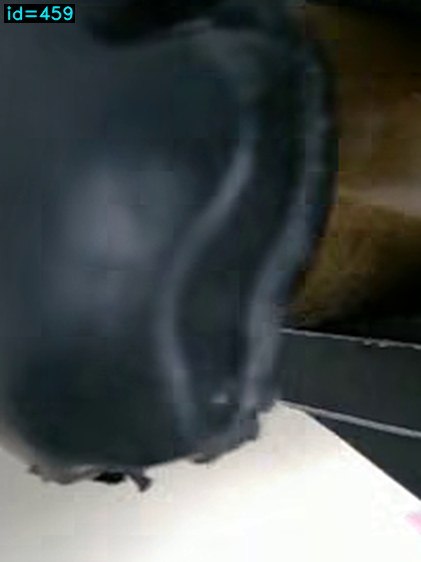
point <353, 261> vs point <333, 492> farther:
Point <333, 492>
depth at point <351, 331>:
70 millimetres
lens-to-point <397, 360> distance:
65 millimetres
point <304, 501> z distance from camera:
168 millimetres
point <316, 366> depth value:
72 millimetres
